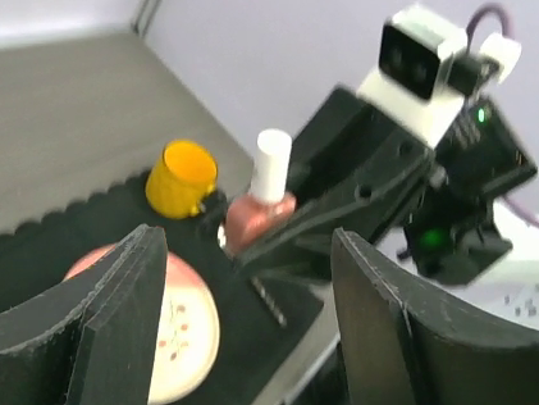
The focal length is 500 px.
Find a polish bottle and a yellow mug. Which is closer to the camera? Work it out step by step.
Polish bottle: at (260, 209), depth ~ 24.2 cm
Yellow mug: at (183, 176), depth ~ 75.5 cm
Depths: 24.2 < 75.5
Closer: polish bottle
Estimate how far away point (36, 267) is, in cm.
60.6
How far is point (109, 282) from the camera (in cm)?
10.0
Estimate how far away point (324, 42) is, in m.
0.861
